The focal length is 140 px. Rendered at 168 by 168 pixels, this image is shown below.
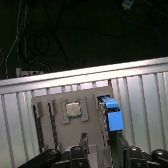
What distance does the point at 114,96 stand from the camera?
1.152 ft

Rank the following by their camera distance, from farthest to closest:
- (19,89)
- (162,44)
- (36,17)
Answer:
(36,17) → (162,44) → (19,89)

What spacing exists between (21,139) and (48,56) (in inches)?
37.10

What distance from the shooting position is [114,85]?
0.351 meters

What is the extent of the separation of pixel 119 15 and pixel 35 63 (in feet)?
2.734

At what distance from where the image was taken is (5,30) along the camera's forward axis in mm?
1253

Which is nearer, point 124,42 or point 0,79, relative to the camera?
point 124,42

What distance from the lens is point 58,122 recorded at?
0.352 m

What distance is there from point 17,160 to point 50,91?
19.9 centimetres

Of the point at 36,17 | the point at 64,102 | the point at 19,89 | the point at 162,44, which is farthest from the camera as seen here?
the point at 36,17

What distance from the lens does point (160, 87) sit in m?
0.343

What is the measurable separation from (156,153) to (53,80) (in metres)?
0.301

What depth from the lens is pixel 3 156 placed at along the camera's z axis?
37.1 cm

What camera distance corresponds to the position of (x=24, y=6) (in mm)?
1232

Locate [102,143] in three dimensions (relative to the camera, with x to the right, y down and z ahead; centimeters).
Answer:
(4.4, 14.2, 32.6)

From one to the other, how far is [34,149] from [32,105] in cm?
12.5

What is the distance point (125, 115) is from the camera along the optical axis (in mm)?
349

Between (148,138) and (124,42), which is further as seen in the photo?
(124,42)

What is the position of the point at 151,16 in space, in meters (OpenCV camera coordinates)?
(0.577, -0.581, 1.150)

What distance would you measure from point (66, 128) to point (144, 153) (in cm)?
26.9

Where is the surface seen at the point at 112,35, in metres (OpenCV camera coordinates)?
(0.242, -0.415, 1.174)

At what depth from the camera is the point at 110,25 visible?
1.173 meters
